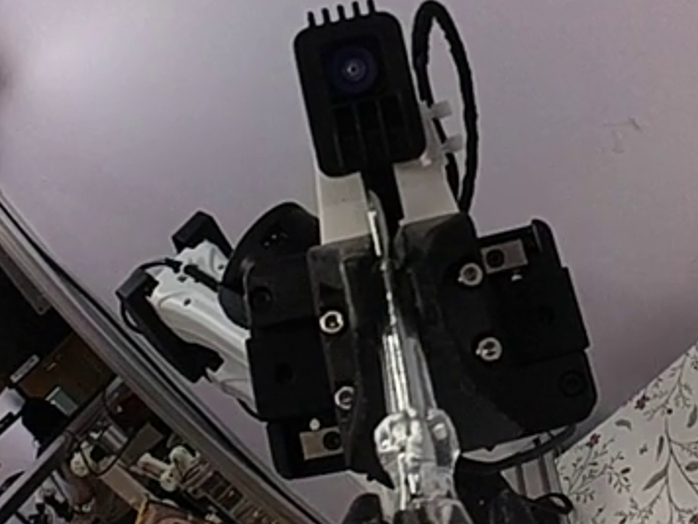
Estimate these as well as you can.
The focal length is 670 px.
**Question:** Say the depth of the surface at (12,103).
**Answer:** ~69.9 centimeters

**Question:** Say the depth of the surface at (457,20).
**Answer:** ~61.1 centimeters

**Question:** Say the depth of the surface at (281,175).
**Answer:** ~67.9 centimeters

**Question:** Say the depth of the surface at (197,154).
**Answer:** ~68.5 centimeters

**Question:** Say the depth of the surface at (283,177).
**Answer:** ~67.9 centimeters

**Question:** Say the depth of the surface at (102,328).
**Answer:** ~74.3 centimeters

